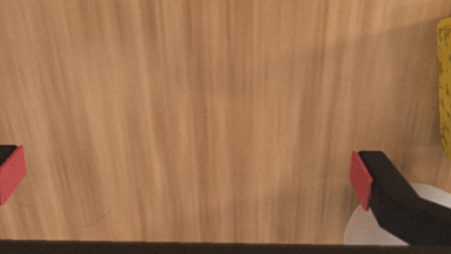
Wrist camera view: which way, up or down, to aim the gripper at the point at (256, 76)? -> Head up to aim at the point at (256, 76).
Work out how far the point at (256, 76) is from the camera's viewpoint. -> The camera is 20.9 centimeters from the point at (256, 76).
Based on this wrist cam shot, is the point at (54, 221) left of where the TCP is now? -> Yep.
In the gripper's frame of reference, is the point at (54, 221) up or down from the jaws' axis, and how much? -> 6.1 centimeters down in the tool frame.
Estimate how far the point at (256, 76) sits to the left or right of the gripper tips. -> Approximately 2.5 centimeters to the right.
